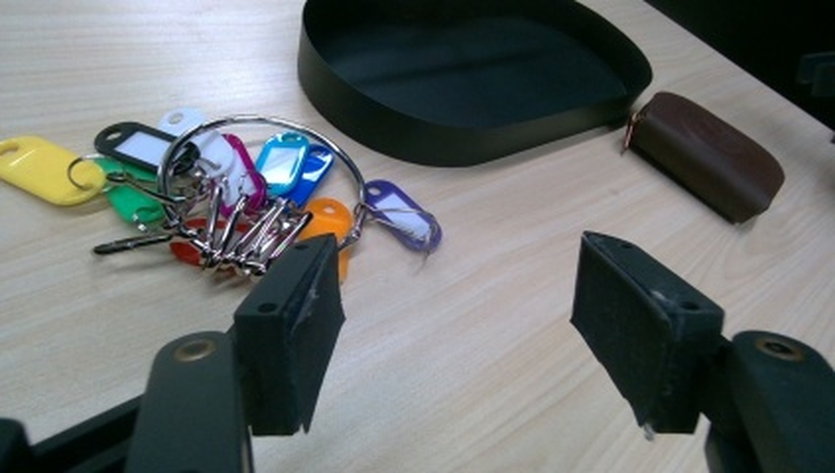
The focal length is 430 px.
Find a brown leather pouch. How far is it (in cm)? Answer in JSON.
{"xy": [704, 152], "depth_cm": 28.6}
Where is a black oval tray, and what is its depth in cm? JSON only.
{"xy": [394, 123], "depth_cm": 21.6}
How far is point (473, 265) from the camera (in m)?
0.205
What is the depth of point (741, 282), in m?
0.257
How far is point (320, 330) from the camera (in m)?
0.084
